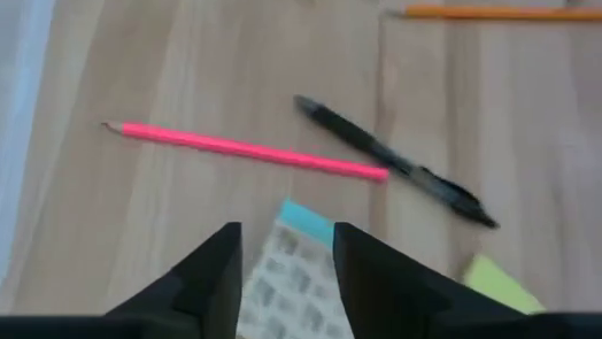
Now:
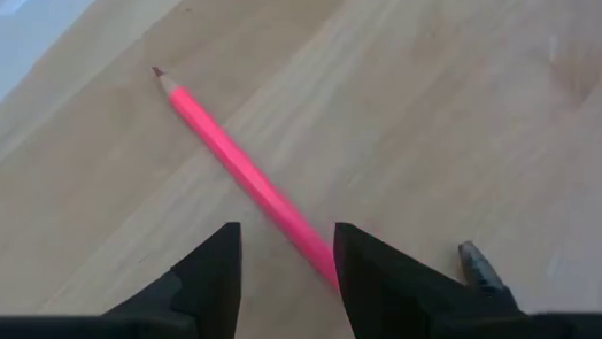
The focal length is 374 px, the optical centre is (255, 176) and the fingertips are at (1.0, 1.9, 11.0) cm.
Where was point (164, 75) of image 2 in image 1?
[109, 122]
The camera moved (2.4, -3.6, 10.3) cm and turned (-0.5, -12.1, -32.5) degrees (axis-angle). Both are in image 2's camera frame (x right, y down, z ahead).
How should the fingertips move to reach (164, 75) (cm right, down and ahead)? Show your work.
Same point in image 1: (109, 122)
Lens distortion: small
Corrected for the turn = (109, 122) rotated by (0.5, 12.1, 32.5) degrees = (240, 76)
Disparity in x = 240 - 164 = 76 px
Pixels from centre = 240 - 255 = -15 px
Depth = (focal length * move right - pixels from centre * move ahead) / disparity = (374 * 2.4 - (-15) * 10.3) / 76 = (897.6 - (-154.5)) / 76 = 1052.1 / 76 = 13.8 cm
Right of the camera = (x - centre x) * depth / focal length = (164 - 255) * 13.8 / 374 = -3.4 cm
Down from the camera = (y - centre y) * depth / focal length = (75 - 176) * 13.8 / 374 = -3.7 cm
Offset = (right, down, depth) - fingertips = (-3.4, -3.7, 13.8) - (1.0, 1.9, 11.0) = (-4.4, -5.6, 2.8) cm
Between the fingers? no
